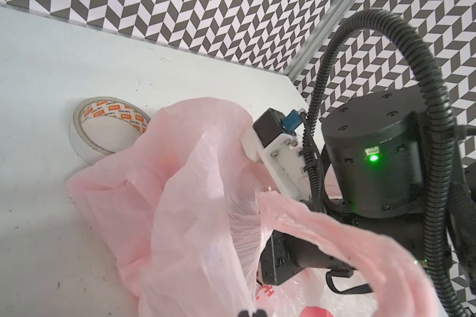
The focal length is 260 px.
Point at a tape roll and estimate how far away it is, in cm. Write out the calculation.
Location: (90, 134)
Opposite edges: (70, 140), (138, 108)
Size in the image = sqrt((138 - 70)^2 + (140 - 108)^2) = 75 px
Physical size: about 8.8 cm
Depth = focal length * physical size / size in the image = 260 * 8.8 / 75 = 30.5 cm
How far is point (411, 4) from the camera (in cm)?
59.6
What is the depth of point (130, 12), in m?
0.451
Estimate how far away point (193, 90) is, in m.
0.470
